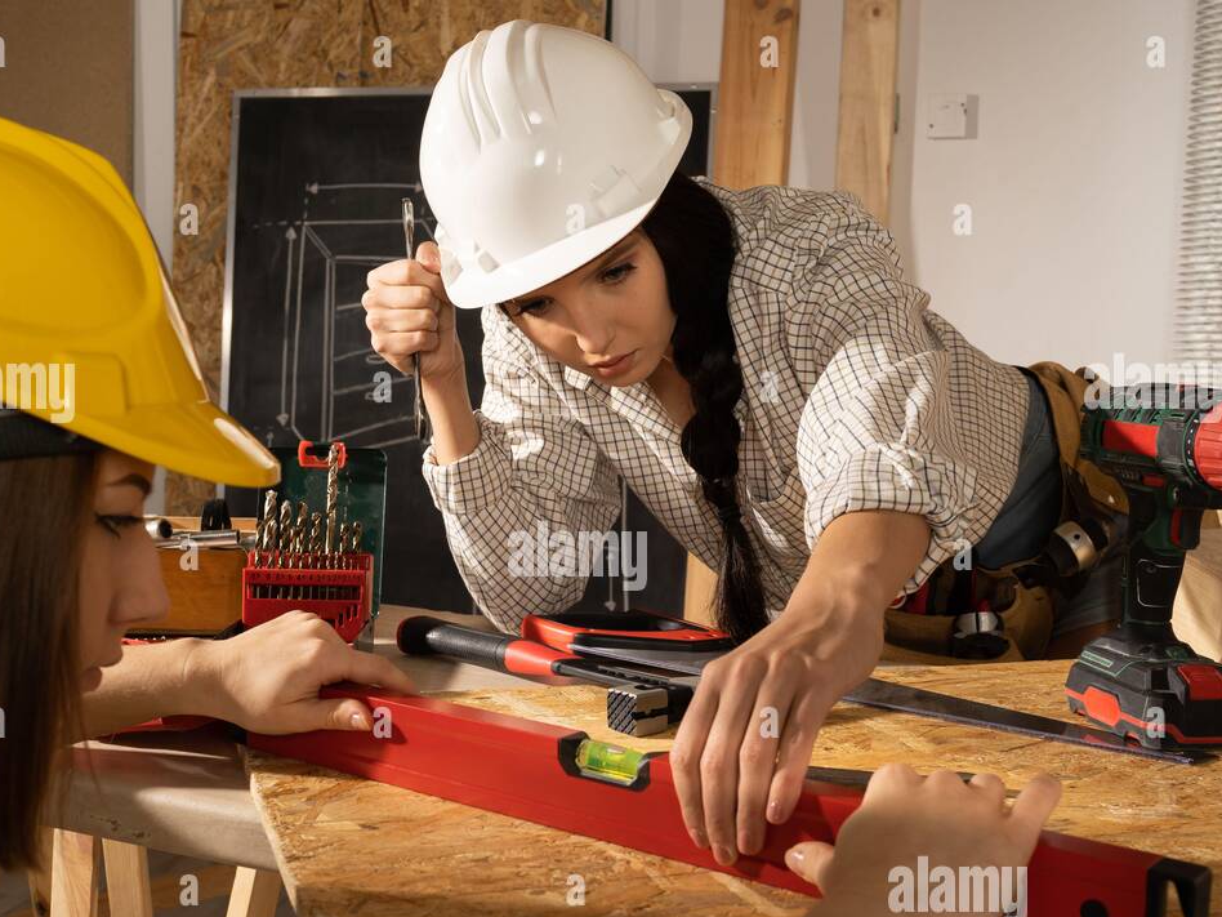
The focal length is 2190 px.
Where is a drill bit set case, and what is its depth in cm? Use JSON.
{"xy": [320, 541], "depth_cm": 178.2}
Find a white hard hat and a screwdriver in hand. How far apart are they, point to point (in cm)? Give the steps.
White hard hat: at (542, 156), depth ≈ 168.8 cm
Screwdriver in hand: at (417, 355), depth ≈ 183.5 cm
Offset across the image ≈ 17.2 cm
Depth offset = 183.5 - 168.8 = 14.7 cm
Distance = sqrt(offset across the image^2 + depth offset^2) = sqrt(17.2^2 + 14.7^2) = 22.6 cm
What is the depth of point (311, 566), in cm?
169.8
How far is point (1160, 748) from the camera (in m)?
1.45
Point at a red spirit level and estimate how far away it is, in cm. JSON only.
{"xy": [650, 815], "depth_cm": 129.7}
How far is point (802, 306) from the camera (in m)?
1.77
